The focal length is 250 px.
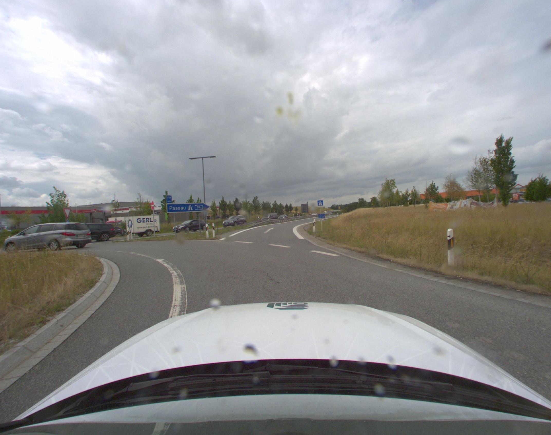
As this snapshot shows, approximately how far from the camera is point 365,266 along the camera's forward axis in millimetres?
6490

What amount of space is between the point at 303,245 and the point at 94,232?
13.2m

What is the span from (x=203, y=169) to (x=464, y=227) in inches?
799

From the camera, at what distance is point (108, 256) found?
10651 millimetres

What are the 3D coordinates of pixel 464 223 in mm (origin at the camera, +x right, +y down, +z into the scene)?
(7708, 211, 9883)

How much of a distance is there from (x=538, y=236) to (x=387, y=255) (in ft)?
15.1

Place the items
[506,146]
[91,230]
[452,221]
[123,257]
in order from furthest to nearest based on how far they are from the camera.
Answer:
[506,146] → [91,230] → [452,221] → [123,257]

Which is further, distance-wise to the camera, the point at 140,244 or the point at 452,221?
the point at 140,244

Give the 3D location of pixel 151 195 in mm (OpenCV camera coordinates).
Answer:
(-9938, -1762, 20198)

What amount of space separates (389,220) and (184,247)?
46.5 ft

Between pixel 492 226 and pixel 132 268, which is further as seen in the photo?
pixel 492 226

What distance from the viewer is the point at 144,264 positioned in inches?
322

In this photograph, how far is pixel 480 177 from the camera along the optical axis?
27.7 metres

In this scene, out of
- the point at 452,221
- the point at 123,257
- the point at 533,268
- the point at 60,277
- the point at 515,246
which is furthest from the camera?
the point at 452,221

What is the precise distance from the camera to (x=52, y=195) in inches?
1351

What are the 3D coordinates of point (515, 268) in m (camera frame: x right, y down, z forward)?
(5.60, 1.17, 5.65)

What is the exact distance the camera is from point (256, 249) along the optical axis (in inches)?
412

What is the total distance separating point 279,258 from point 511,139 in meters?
25.1

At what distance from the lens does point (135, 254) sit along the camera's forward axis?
10855mm

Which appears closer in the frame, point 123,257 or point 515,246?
point 515,246

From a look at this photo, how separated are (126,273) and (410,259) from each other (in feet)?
25.5

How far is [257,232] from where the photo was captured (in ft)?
67.3

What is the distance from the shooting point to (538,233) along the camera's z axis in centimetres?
733
